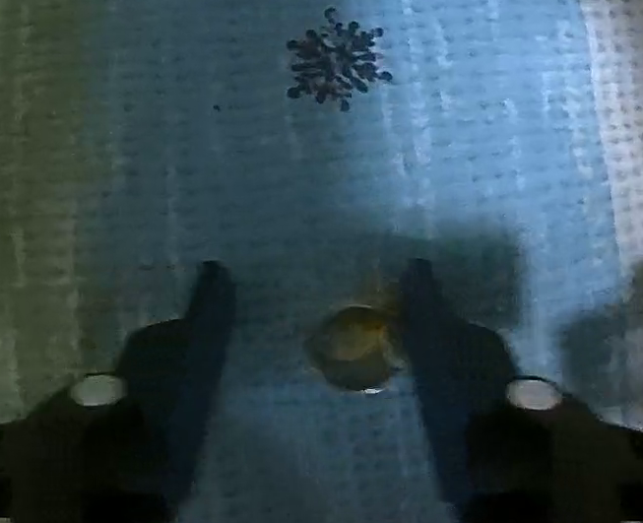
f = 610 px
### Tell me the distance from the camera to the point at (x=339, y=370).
12.3 centimetres.

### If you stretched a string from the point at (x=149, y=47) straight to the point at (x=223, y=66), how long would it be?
1.7 centimetres.

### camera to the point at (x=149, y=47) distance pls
12.1 centimetres.

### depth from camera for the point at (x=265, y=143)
12.3 centimetres.

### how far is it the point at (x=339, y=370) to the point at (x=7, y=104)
9.2 centimetres.

